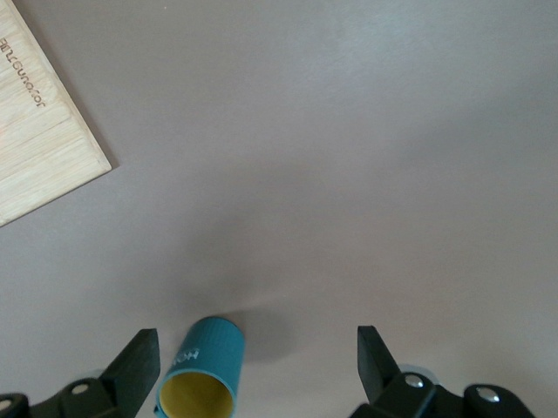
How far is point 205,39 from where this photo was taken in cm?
33.9

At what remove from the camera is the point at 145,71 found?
1.144 ft

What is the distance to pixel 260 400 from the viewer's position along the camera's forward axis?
1.495ft

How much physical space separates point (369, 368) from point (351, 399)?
38.2 cm

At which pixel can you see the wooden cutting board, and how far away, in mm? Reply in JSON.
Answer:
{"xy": [35, 147], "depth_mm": 365}

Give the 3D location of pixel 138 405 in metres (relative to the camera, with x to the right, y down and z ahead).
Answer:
(-0.055, 0.075, 0.128)

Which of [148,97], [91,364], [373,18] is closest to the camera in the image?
[373,18]

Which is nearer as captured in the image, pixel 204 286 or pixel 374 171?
pixel 374 171

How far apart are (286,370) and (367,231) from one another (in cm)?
21.6

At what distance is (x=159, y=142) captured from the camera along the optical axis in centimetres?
36.8

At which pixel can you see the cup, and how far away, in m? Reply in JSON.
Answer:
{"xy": [203, 371], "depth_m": 0.314}

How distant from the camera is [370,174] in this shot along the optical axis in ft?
1.22

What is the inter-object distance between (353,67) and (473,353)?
0.38 metres

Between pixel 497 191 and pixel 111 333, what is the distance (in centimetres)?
50.0

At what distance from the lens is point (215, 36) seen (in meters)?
0.34

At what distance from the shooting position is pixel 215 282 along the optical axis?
0.41 m

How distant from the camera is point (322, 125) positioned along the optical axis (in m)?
0.36

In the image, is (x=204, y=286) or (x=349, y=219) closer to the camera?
(x=349, y=219)

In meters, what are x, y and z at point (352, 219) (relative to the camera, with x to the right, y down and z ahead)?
(0.082, 0.011, 0.385)
